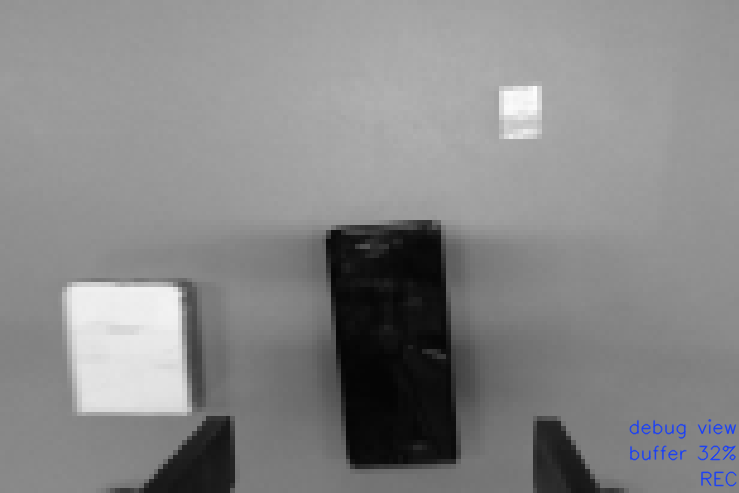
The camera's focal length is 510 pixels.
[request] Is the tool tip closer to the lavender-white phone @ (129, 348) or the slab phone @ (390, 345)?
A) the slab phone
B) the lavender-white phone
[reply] A)
